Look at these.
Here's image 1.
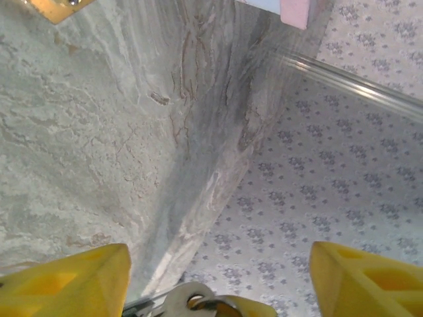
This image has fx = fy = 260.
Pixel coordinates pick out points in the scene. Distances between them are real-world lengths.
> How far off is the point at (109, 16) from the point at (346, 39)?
72.6cm
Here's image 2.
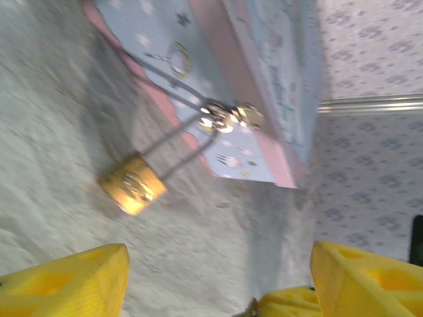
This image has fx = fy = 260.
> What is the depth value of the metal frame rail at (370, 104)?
80.1cm
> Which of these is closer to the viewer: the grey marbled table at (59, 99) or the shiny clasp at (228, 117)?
the grey marbled table
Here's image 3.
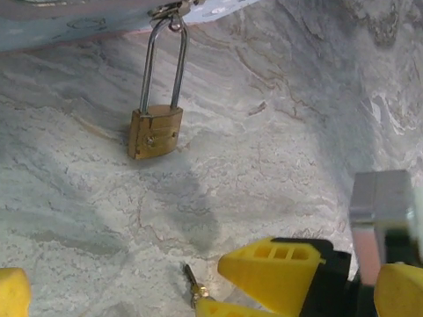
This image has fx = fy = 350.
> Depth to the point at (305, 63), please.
32.2cm
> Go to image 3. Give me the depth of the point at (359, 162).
39.8cm
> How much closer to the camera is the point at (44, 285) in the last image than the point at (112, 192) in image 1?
3.3cm
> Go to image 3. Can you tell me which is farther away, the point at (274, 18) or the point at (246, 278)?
the point at (274, 18)
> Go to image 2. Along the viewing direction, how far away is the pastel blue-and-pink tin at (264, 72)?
13.1cm
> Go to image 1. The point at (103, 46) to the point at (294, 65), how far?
48.1cm
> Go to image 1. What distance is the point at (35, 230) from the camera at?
14.3cm
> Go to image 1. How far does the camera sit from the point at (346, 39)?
67.5cm
